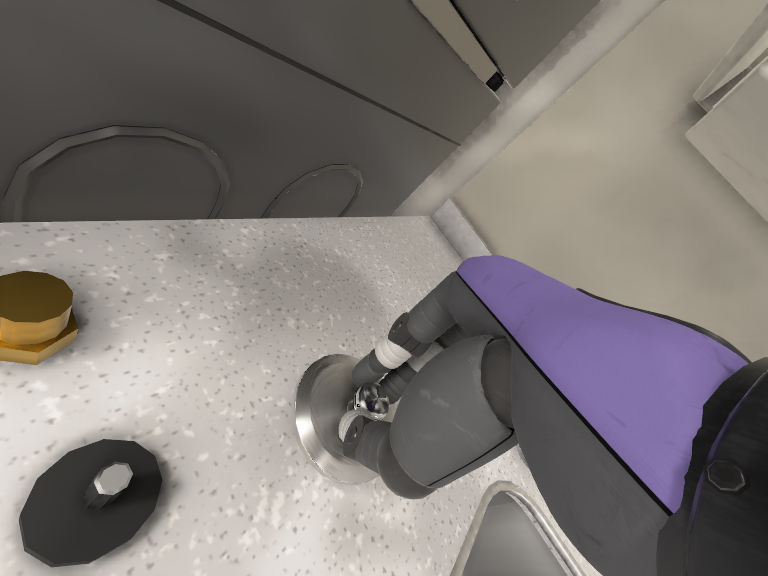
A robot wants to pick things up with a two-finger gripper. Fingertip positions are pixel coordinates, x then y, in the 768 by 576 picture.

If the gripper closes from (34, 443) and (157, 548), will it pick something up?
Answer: Yes

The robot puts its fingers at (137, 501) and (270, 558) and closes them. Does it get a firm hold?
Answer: No

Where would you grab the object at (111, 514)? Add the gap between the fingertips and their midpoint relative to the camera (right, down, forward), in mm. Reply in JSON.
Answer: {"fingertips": [[14, 455], [172, 532]], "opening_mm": 62, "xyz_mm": [-107, 78, 124]}

